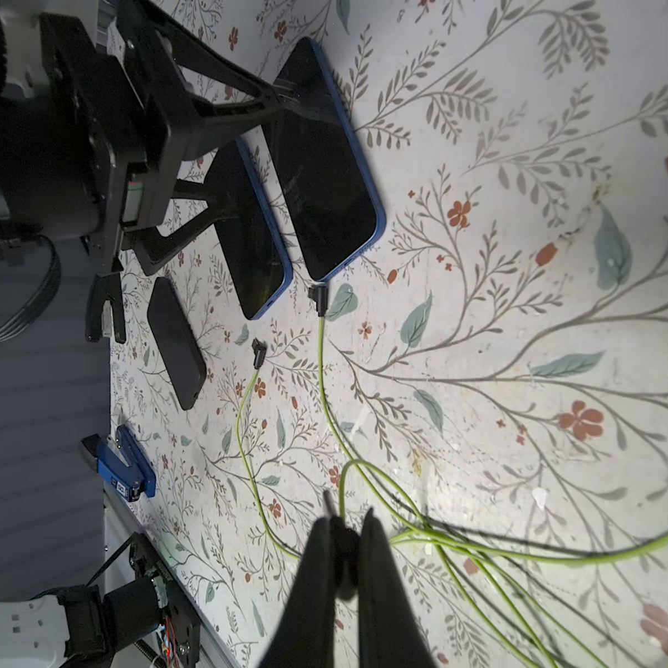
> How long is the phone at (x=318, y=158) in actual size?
About 5.8 inches, I think.
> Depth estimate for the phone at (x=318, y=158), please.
Depth: 9.9 inches.
